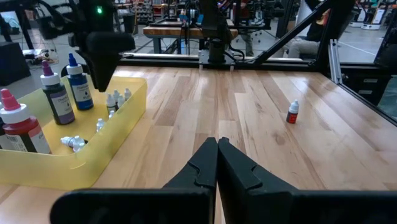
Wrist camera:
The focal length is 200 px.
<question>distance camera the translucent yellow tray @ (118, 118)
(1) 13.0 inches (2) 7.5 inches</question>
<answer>1</answer>
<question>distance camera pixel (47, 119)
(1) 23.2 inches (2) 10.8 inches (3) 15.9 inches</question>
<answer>3</answer>
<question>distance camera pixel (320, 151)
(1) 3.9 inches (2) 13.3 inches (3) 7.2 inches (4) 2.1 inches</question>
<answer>2</answer>
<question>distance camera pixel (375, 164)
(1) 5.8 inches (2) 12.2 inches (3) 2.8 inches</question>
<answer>2</answer>
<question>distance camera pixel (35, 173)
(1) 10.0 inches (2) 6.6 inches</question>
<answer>1</answer>
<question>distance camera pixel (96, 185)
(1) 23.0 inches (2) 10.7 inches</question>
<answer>2</answer>
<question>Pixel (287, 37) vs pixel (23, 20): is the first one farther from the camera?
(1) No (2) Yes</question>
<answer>1</answer>
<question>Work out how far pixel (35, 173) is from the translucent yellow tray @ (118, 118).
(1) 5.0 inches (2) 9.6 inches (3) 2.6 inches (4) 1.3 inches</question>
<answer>1</answer>
